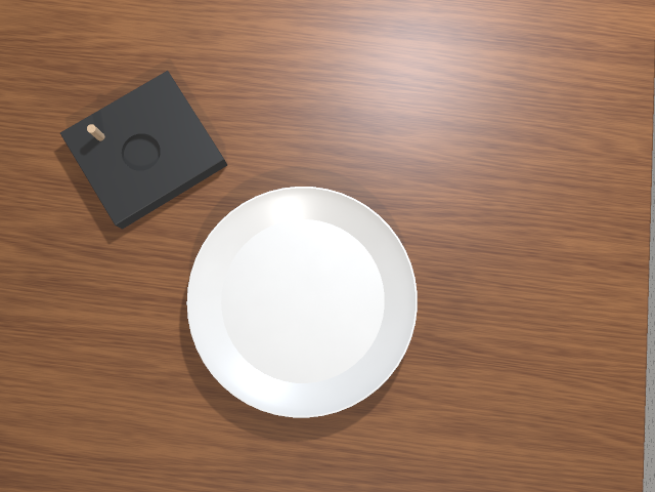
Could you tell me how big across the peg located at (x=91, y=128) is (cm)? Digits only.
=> 0.6
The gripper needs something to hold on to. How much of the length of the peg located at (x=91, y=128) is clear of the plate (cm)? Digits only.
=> 1.6
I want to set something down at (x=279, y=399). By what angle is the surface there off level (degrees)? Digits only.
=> 33
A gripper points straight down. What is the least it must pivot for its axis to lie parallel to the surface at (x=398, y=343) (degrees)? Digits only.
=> 55
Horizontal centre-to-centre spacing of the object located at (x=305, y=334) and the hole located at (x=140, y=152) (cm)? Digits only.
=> 15.1
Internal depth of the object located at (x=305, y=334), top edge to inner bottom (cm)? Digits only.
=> 1.3
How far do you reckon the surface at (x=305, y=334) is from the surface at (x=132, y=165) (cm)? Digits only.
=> 16.7
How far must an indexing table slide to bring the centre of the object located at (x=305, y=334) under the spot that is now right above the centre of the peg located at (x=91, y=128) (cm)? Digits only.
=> 17.9
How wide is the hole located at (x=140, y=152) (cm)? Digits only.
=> 2.7
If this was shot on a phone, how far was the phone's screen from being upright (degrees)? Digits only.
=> 81
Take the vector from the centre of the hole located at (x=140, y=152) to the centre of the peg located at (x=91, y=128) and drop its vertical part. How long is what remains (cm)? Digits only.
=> 3.0
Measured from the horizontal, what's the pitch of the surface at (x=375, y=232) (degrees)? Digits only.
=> 33
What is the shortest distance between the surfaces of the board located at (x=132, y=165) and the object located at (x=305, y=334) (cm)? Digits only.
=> 3.4
